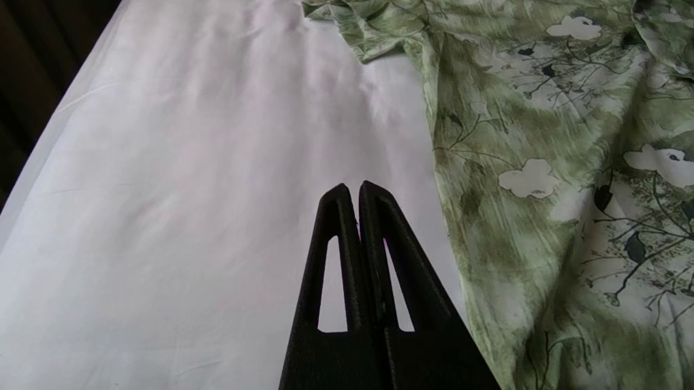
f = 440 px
[request] I want to know how far the shirt near column 567, row 171 is from the camera. [cm] Digits only.
[reply] 35.6
[request] Estimate depth: point column 219, row 293. [cm] Digits only.
[reply] 31.2
[request] I'd like the distance from the camera to point column 668, row 205. [cm] Digits only.
[reply] 33.6
[request] Looking at this photo, what's the depth of point column 304, row 174? [cm] Digits only.
[reply] 38.0
